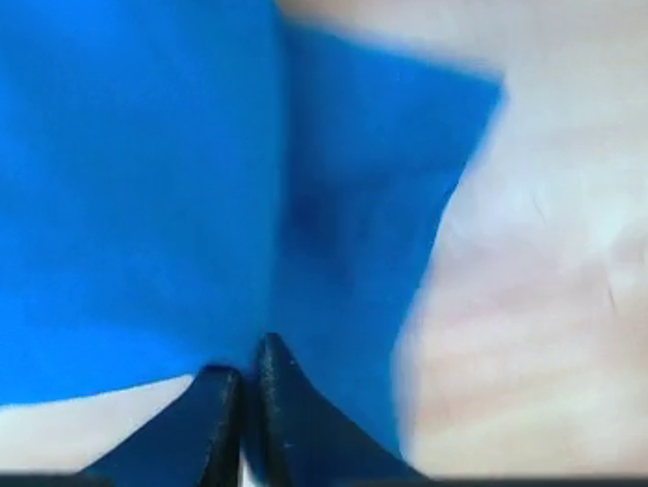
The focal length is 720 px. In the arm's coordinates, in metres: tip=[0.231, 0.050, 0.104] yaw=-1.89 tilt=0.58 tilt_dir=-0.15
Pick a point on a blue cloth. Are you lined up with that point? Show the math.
Blue cloth: pixel (12, 145)
Going straight down, the gripper lands at: (281, 246)
Gap right in the image ~ -0.082 m
Gap up in the image ~ 0.031 m
Image right, in the arm's axes = (cos(yaw), sin(yaw)) = (cos(-1.89), sin(-1.89)) = (-0.314, -0.949)
Image up, in the arm's axes = (-sin(yaw), cos(yaw)) = (0.949, -0.314)
Move = gap right * image right + gap up * image up = -0.082 * (-0.314, -0.949) + 0.031 * (0.949, -0.314) = (0.055, 0.068) m
Goal = tip + move = (0.231, 0.050) + (0.055, 0.068) = (0.286, 0.118) m
Distance to move = sqrt(0.055**2 + 0.068**2) = 0.087 m
Lined up (within 0.02 m)? 0.087 >= 0.02, so no
